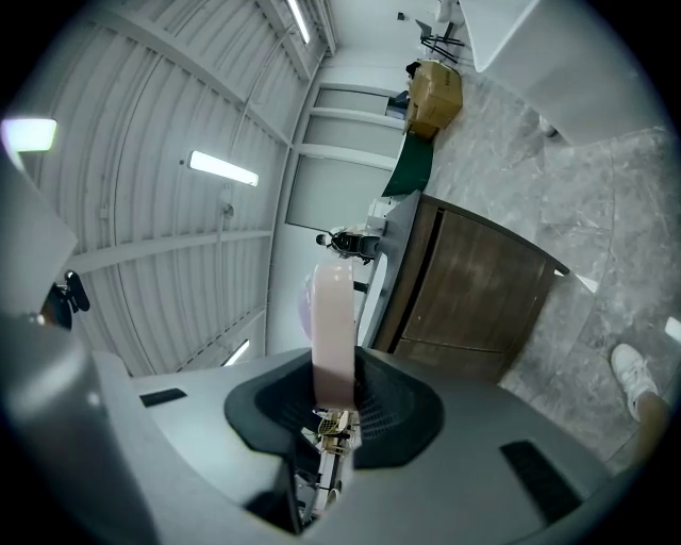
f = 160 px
**Question:** What's the depth of the point at [429, 160] in this frame?
A) 210 centimetres
B) 555 centimetres
C) 341 centimetres
D) 901 centimetres
**Answer:** A

**Question:** delta depth the point at [300, 176] vs the point at [256, 174]?
A) 66 centimetres
B) 30 centimetres
C) 317 centimetres
D) 144 centimetres
**Answer:** A

**Question:** If I drew a straight line from the point at [352, 184] to the point at [261, 312], how long would it be?
A) 1713 centimetres
B) 369 centimetres
C) 795 centimetres
D) 171 centimetres
**Answer:** B

**Question:** Pick the nearer of the point at [261, 312] and the point at [391, 160].
A) the point at [261, 312]
B) the point at [391, 160]
**Answer:** B

**Question:** Please compare the point at [474, 327] and the point at [352, 184] and say which is nearer to the camera.
A) the point at [474, 327]
B) the point at [352, 184]
**Answer:** A

**Question:** Determine the distance from the point at [256, 174] to the point at [391, 160].
A) 732 centimetres
B) 439 centimetres
C) 158 centimetres
D) 263 centimetres
**Answer:** D

